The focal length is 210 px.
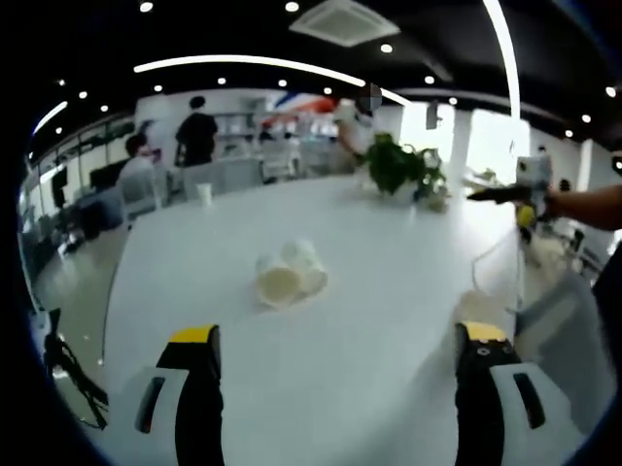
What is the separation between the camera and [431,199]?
2.726ft

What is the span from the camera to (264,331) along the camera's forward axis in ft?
0.902

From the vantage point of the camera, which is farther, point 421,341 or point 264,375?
point 421,341

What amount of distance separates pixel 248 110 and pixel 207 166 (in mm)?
4348

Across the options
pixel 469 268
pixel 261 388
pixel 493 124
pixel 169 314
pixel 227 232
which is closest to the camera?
pixel 261 388

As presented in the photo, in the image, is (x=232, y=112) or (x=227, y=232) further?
(x=232, y=112)

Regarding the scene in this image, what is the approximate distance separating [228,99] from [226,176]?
4325 millimetres

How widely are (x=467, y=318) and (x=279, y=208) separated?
700 millimetres

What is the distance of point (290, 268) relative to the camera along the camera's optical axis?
31.5 centimetres

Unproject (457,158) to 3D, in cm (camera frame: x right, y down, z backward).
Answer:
(316.3, -201.7, -429.2)

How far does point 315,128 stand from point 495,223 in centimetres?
529.3

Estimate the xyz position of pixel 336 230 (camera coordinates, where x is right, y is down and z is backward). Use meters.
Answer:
(0.012, -0.022, -0.603)

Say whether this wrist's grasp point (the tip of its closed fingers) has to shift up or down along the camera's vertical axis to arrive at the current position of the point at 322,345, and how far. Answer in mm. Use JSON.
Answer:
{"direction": "down", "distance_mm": 99}

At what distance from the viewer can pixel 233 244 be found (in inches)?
19.62

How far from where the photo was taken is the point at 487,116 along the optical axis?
10.743 ft

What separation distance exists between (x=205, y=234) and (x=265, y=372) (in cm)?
47.3

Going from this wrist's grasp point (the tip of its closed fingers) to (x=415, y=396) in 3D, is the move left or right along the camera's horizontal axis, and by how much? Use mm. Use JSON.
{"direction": "right", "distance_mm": 105}

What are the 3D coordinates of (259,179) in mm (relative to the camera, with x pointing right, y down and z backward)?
(-414, -338, -1100)

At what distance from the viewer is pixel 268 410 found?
0.546 feet

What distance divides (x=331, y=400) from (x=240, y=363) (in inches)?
5.01

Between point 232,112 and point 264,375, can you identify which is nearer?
point 264,375

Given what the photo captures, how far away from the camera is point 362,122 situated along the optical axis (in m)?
1.497

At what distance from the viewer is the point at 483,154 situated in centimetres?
370.5

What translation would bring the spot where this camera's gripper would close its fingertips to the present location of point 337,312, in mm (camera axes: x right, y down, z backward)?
(11, 70, -199)

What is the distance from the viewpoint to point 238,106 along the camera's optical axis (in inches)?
149.37

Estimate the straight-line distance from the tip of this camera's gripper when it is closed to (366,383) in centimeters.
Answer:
16.2

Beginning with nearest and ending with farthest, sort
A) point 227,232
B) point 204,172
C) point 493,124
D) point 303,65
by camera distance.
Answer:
point 227,232 → point 204,172 → point 303,65 → point 493,124
